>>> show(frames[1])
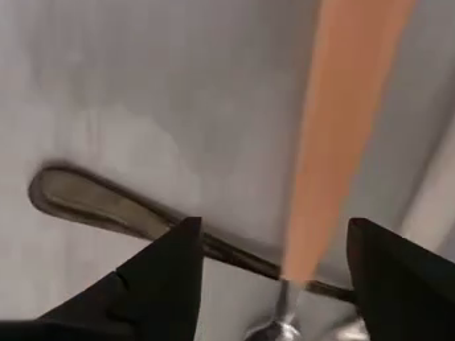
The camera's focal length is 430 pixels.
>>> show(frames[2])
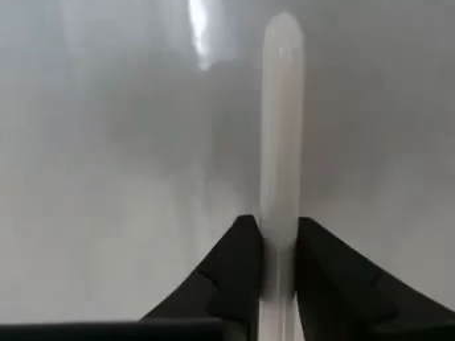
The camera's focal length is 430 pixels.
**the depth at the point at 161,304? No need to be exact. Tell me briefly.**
Around 65 millimeters.

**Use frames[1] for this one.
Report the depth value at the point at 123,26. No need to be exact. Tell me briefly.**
Looks like 105 millimeters.

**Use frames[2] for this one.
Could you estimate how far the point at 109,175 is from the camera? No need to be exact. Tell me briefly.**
125 millimeters.

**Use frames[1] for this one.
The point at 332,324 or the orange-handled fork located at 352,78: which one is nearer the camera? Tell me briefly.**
The orange-handled fork located at 352,78 is the nearer one.

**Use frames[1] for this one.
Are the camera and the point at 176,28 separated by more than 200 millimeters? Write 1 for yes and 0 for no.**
0

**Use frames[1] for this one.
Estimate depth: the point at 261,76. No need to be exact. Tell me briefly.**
The point at 261,76 sits about 113 millimeters away.

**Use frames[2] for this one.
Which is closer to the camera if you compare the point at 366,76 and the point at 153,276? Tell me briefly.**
It's the point at 366,76.

